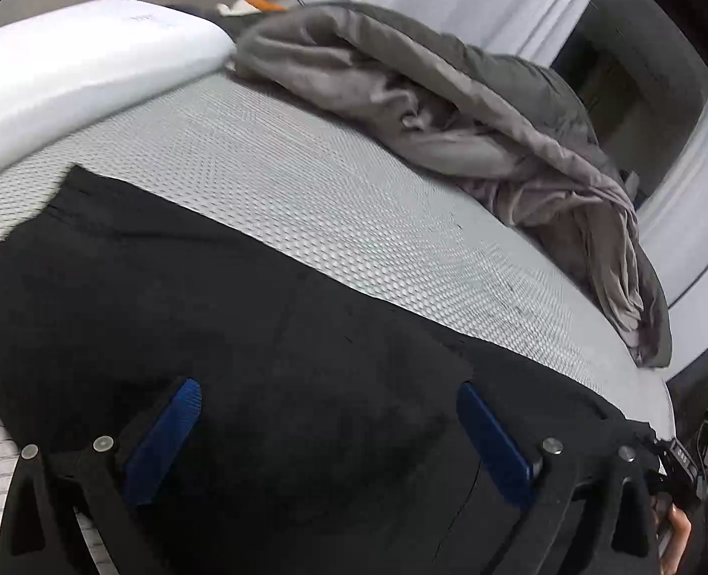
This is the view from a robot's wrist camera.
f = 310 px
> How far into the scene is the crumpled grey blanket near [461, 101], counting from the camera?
46.5 cm.
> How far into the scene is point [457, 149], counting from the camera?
51.2 cm.
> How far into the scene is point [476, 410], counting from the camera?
10.0 cm.
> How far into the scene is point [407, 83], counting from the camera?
47.5 cm.
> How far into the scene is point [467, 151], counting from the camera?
51.3 cm.
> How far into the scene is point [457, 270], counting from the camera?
40.9 cm.
